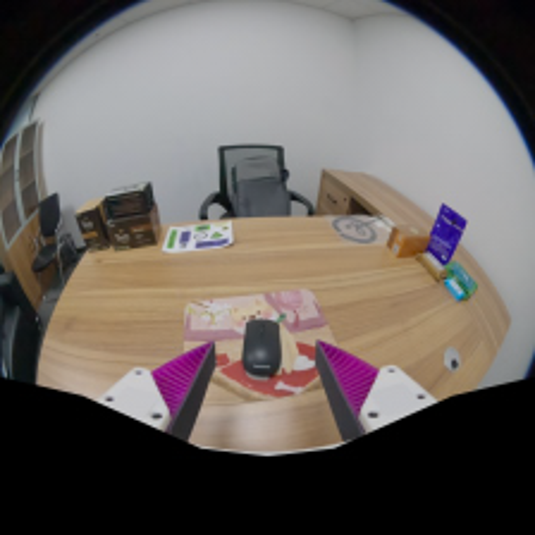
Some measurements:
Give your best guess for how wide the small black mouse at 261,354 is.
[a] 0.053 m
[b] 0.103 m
a
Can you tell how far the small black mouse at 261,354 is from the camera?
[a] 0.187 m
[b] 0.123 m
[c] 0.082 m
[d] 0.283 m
d
